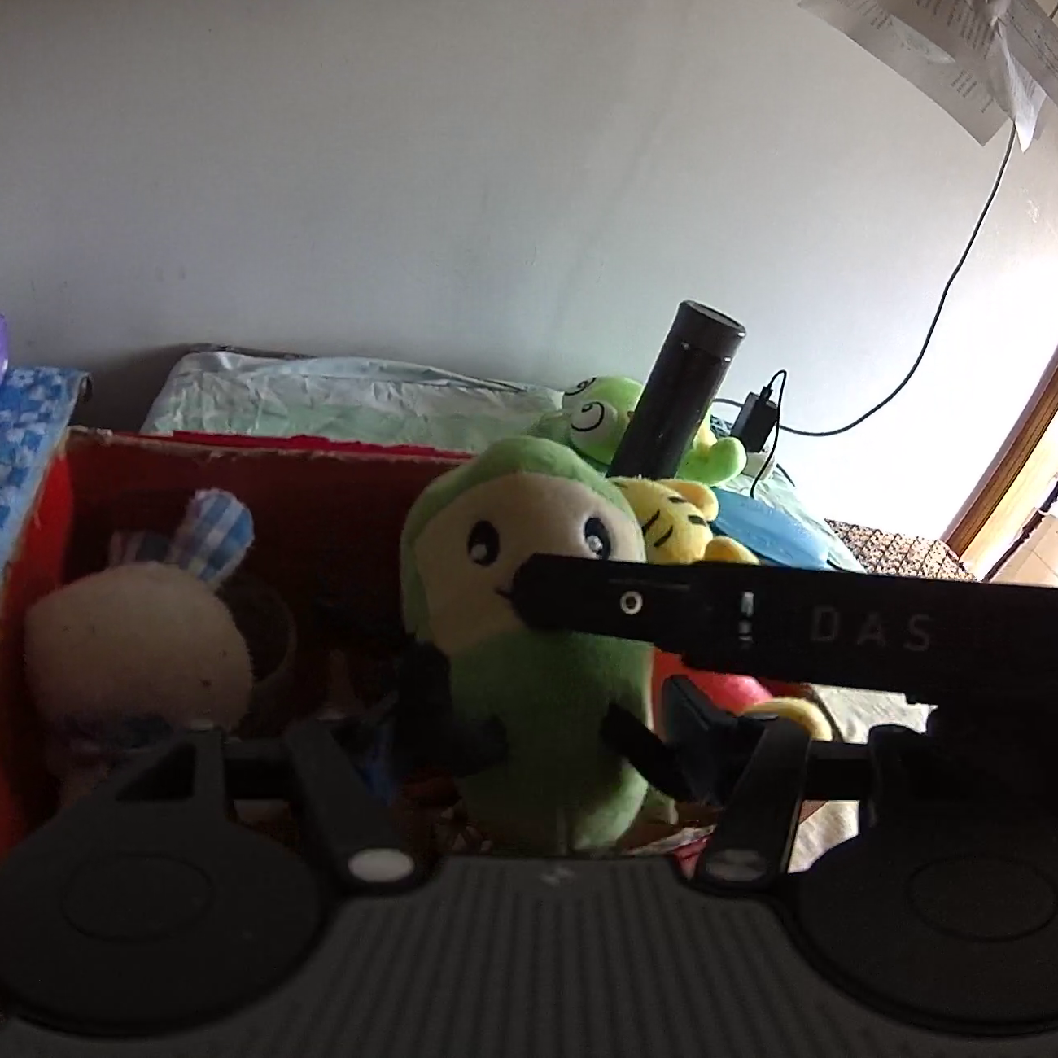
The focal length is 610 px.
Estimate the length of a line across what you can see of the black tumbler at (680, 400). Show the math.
Physical span ≈ 5.6 cm
Opposite edges: (645, 385), (706, 412)
Span in the image = √((706 - 645)² + (412 - 385)²) = 67 px
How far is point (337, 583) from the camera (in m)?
0.276
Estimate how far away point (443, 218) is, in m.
0.552
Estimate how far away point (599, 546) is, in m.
0.155
